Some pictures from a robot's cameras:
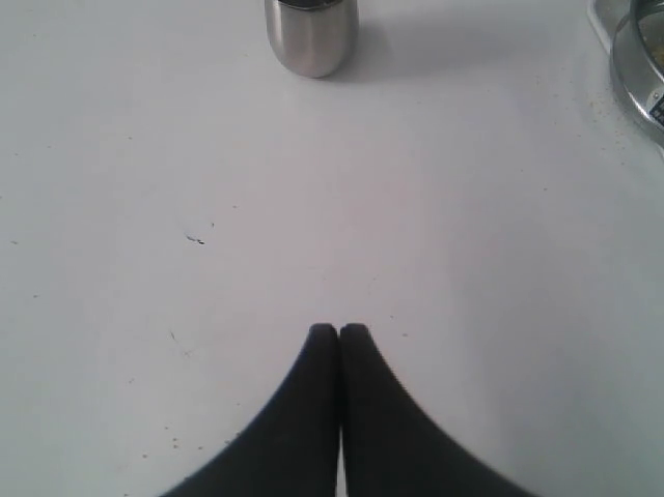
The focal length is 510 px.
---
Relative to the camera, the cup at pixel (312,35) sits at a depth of 38.3 cm.
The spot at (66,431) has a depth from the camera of 30.8 cm.
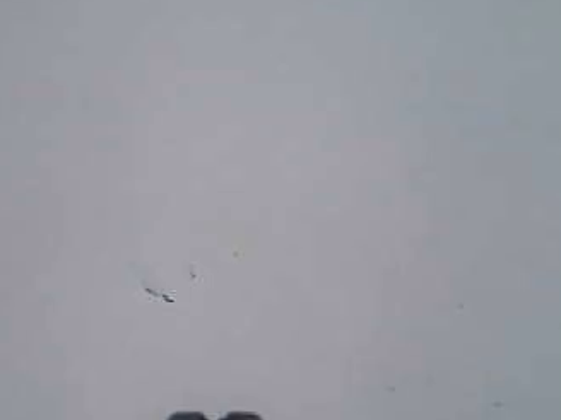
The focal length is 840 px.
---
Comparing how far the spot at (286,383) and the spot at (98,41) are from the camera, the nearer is the spot at (286,383).
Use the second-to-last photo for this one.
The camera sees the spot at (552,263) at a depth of 35.1 cm.
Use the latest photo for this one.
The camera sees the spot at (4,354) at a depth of 30.0 cm.
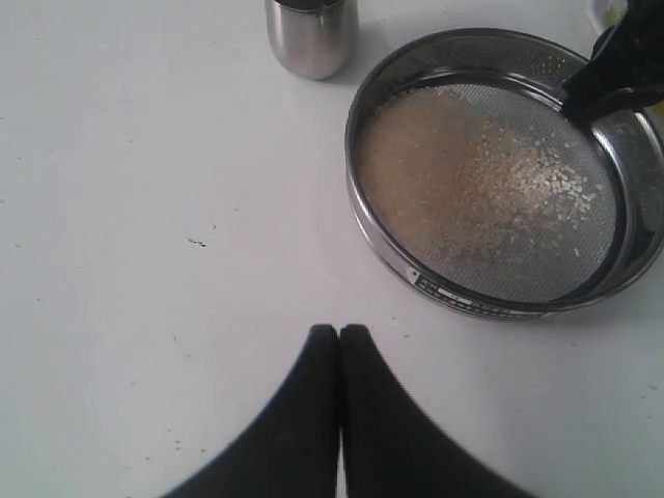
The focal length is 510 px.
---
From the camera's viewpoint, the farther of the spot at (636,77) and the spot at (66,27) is the spot at (66,27).
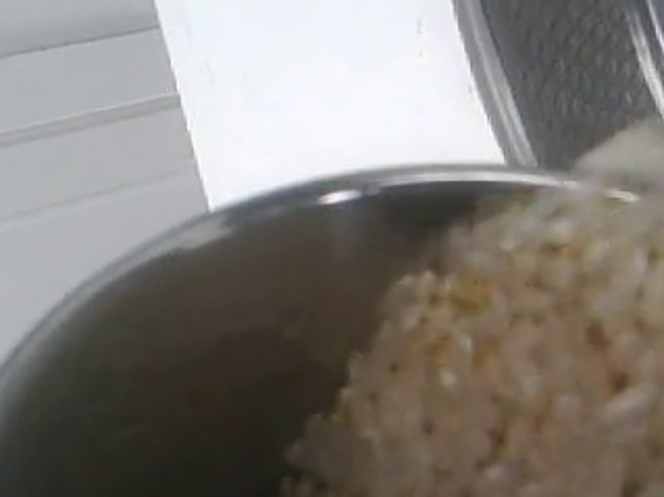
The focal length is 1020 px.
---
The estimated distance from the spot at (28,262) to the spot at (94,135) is 11.9 cm.
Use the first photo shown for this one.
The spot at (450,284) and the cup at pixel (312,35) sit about 20.9 cm from each other.
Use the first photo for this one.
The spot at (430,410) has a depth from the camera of 30.8 cm.
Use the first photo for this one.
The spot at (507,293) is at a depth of 34.1 cm.
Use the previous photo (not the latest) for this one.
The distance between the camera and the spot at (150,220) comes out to 37.5 cm.
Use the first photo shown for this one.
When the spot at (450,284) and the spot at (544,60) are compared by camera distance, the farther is the spot at (544,60).
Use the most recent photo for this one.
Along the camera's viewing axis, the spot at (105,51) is 89.8 cm out.
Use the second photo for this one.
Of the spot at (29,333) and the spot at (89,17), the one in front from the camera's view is the spot at (29,333).
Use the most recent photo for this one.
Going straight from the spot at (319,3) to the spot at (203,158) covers 14.1 cm.
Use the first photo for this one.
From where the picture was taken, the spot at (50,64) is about 44.7 cm away.
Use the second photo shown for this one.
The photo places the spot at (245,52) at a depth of 46.2 cm.
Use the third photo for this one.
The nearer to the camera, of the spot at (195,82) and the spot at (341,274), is the spot at (341,274).
